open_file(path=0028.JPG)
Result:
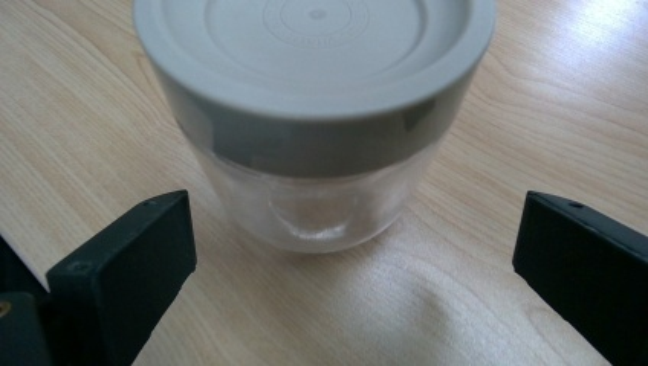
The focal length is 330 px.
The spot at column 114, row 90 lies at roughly 17 centimetres from the camera.
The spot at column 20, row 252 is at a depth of 13 centimetres.
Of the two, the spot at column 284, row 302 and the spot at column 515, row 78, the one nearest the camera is the spot at column 284, row 302.
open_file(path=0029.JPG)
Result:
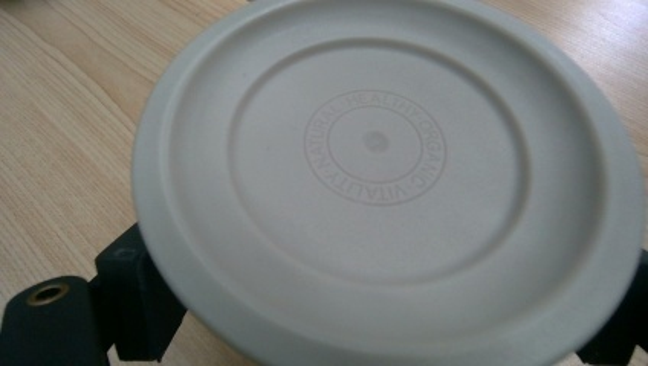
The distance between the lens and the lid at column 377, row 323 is 6 centimetres.
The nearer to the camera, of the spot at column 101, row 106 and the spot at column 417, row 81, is the spot at column 417, row 81.
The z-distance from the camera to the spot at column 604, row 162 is 7 centimetres.
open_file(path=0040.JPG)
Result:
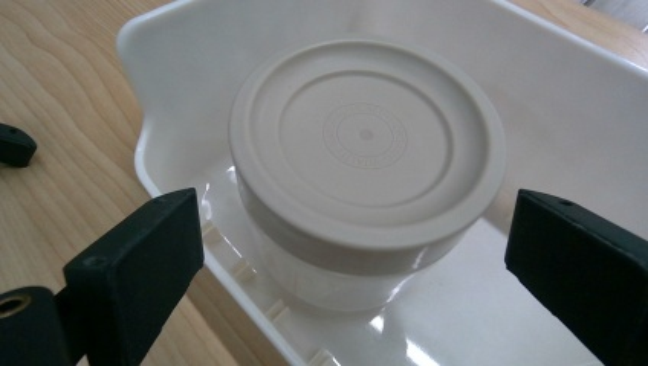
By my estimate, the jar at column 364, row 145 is 10 centimetres from the camera.
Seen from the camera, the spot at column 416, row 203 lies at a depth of 9 centimetres.
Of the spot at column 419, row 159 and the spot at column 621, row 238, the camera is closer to the spot at column 621, row 238.
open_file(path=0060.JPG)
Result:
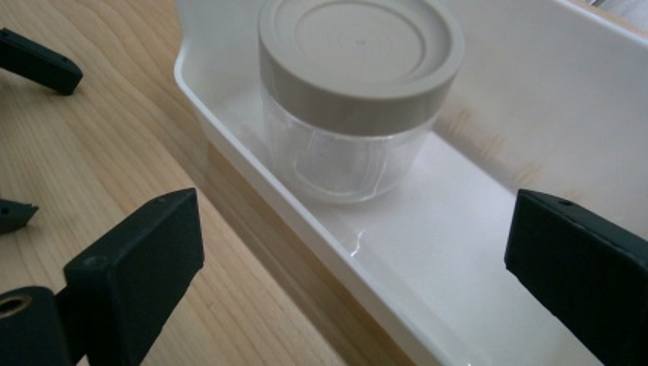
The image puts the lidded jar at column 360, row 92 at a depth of 11 centimetres.
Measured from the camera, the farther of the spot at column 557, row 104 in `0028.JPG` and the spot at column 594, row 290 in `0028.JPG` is the spot at column 557, row 104 in `0028.JPG`.
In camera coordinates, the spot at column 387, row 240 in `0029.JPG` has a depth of 7 centimetres.
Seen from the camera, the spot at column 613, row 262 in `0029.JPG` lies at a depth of 6 centimetres.
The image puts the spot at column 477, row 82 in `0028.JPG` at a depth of 18 centimetres.
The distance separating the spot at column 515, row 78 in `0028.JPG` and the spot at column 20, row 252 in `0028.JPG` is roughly 25 centimetres.
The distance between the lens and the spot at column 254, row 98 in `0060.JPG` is 22 centimetres.
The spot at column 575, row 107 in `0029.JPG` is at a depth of 8 centimetres.
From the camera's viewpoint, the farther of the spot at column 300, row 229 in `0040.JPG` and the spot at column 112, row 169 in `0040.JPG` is the spot at column 112, row 169 in `0040.JPG`.
